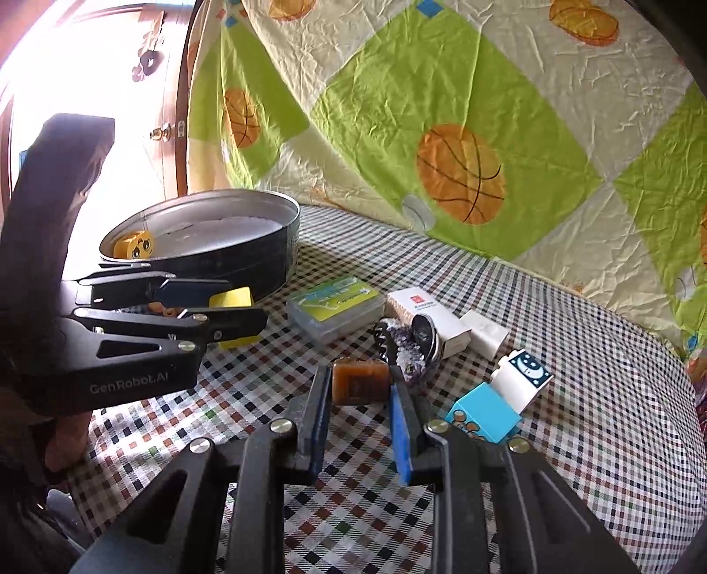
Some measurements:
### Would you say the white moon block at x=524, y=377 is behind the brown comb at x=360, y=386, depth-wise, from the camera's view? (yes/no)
yes

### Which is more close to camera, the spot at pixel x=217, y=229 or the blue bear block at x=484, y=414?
the blue bear block at x=484, y=414

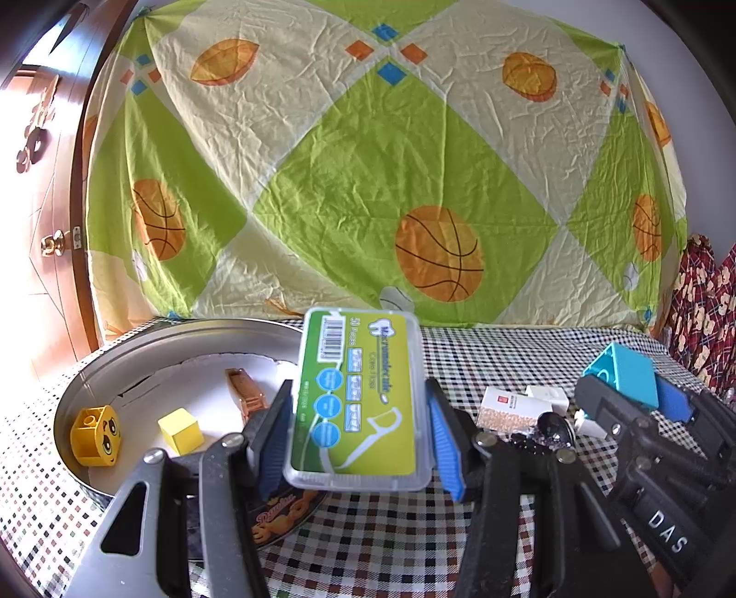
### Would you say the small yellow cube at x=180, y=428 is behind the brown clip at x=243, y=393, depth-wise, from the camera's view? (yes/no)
no

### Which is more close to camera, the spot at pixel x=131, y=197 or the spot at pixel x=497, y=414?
the spot at pixel x=497, y=414

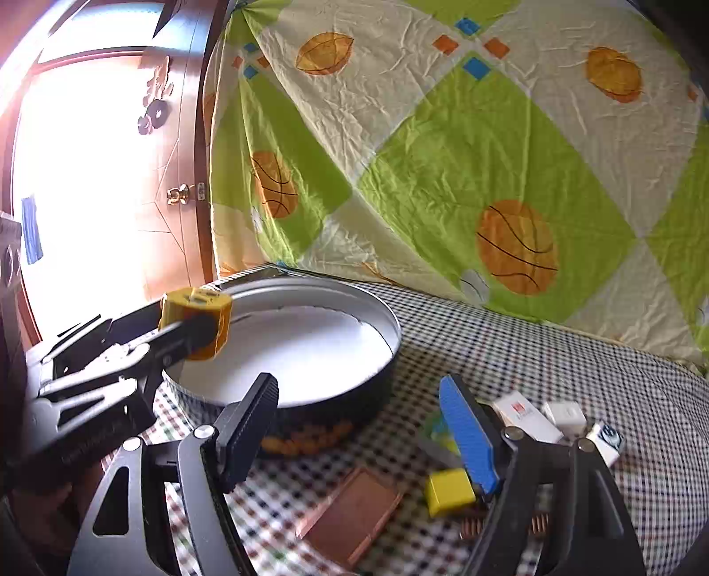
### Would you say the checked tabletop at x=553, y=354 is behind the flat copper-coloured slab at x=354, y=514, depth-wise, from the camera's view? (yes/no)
yes

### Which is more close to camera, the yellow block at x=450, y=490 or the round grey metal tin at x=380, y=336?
the yellow block

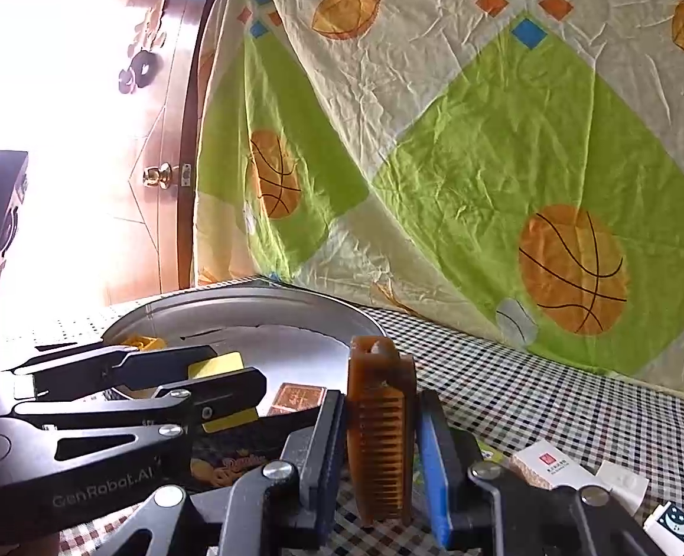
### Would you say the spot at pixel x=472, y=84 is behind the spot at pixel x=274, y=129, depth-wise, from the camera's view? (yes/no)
no

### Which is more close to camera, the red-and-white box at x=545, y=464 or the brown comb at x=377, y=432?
the brown comb

